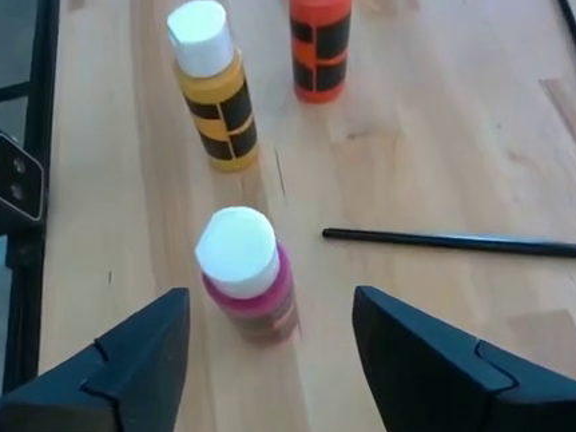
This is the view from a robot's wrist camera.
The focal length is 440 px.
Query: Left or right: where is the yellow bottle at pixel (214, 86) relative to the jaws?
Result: That's left.
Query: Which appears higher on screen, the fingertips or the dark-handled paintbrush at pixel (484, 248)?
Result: In the 2D image, the dark-handled paintbrush at pixel (484, 248) appears higher than the fingertips.
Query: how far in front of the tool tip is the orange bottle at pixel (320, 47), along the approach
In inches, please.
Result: About 6.4in, forward only.
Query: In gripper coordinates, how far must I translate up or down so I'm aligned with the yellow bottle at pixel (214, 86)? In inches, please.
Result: For the arm to point straight at the yellow bottle at pixel (214, 86), its up/down shift in the end effector's frame is 1.9in up.
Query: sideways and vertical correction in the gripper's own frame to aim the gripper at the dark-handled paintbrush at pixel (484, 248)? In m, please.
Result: The gripper should go 0.115m to the right and 0.029m down.
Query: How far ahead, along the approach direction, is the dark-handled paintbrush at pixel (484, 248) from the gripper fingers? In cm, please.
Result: About 11.1cm.
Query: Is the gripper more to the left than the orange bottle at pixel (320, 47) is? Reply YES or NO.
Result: YES
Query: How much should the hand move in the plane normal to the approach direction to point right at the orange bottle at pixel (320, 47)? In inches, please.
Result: To line the gripper up with the orange bottle at pixel (320, 47) in its own frame, it should move 1.3in to the right and 2.7in up.
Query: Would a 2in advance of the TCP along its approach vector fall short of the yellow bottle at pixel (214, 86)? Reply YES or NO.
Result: YES
